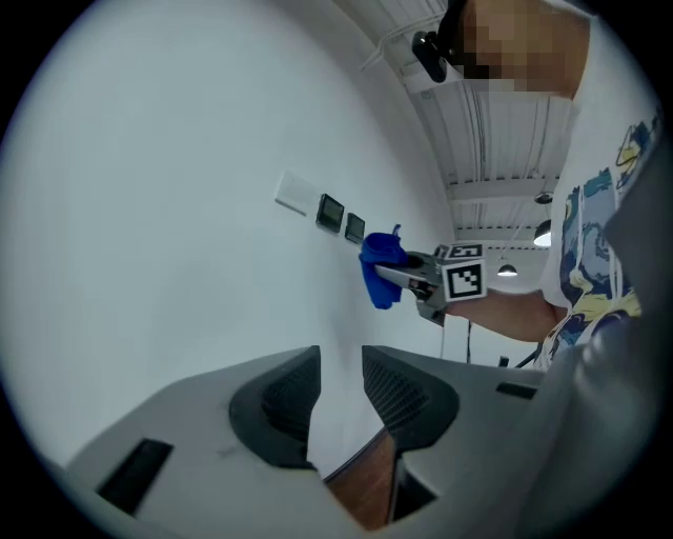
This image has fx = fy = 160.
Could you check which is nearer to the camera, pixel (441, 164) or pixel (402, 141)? pixel (402, 141)
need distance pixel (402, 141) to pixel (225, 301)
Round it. 141 centimetres
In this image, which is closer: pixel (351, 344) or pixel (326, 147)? pixel (326, 147)
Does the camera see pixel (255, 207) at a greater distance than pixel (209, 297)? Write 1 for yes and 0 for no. 1
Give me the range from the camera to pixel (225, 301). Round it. 26 centimetres
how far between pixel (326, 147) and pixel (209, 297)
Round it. 51 centimetres
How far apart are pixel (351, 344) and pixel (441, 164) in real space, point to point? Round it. 259 centimetres
